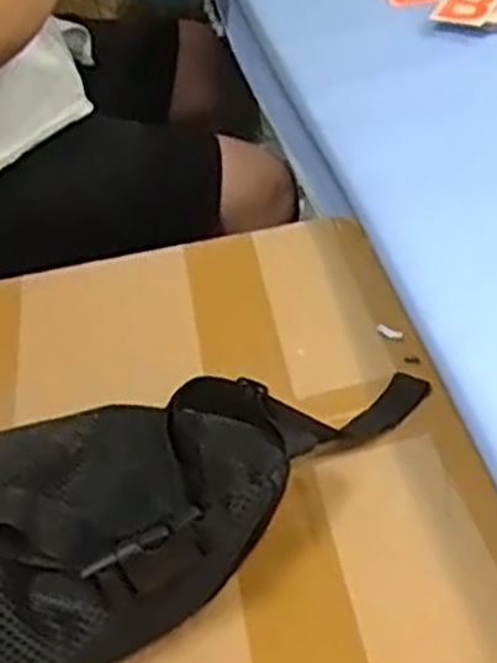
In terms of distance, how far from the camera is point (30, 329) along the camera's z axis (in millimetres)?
621

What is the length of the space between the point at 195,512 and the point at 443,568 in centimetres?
14.8

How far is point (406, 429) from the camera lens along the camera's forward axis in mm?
521

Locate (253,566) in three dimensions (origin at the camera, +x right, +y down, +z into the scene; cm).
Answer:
(0.3, 12.5, 46.8)

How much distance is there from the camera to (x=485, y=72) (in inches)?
29.68

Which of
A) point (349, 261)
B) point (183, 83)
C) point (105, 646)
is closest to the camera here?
point (105, 646)

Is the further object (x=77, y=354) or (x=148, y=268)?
(x=148, y=268)

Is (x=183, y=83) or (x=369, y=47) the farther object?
(x=183, y=83)

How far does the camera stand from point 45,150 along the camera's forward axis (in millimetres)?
1030

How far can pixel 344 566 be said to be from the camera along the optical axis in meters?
0.457

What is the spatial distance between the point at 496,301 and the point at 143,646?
293 millimetres

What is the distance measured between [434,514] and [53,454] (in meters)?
0.208

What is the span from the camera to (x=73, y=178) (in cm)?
105.7

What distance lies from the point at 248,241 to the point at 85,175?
0.458 m

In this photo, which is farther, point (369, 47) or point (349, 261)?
point (369, 47)

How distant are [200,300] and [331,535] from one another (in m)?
0.220

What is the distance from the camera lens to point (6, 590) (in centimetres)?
39.6

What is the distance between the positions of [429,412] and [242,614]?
0.166 meters

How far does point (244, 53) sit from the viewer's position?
1049mm

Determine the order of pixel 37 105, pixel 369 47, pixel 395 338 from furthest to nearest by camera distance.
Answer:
pixel 37 105 > pixel 369 47 > pixel 395 338

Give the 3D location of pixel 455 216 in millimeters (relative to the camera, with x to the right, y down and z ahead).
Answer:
(147, -82, 607)

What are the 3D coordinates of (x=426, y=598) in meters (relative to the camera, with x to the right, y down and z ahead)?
(0.090, 0.135, 0.439)

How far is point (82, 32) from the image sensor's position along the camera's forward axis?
114.7 cm
